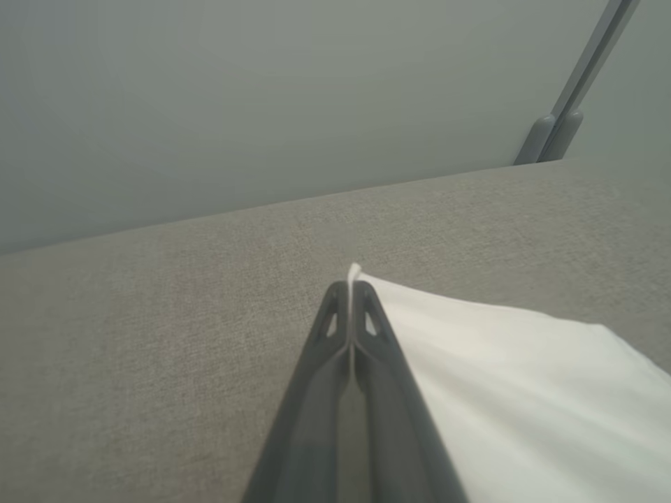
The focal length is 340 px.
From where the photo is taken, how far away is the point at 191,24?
0.296m

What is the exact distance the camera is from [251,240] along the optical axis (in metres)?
0.186

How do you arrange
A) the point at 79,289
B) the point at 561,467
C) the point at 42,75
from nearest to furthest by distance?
the point at 561,467 → the point at 79,289 → the point at 42,75

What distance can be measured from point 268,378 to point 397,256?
8.9cm

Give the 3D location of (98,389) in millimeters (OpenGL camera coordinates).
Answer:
(-86, -50, -126)

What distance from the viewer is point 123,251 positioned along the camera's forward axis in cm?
17.6

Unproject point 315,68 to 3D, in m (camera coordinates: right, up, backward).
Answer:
(-0.020, 0.185, -0.353)

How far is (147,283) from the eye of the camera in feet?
0.527

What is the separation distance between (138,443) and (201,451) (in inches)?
0.84

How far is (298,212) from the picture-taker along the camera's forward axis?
206 millimetres

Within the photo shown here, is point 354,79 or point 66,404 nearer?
point 66,404

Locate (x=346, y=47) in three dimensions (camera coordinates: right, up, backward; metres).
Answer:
(0.011, 0.203, -0.346)

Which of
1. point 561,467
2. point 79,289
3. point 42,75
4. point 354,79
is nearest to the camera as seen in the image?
point 561,467

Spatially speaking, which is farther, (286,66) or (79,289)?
(286,66)

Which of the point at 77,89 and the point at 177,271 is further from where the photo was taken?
the point at 77,89

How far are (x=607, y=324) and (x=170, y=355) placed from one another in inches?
7.89

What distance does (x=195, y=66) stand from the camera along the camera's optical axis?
1.055ft

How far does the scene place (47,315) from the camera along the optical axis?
0.146 meters

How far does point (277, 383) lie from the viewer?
0.130 meters

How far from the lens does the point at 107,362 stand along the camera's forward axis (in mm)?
133

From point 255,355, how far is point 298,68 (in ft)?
1.006

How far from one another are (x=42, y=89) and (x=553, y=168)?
42.9 cm

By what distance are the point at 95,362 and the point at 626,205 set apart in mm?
324
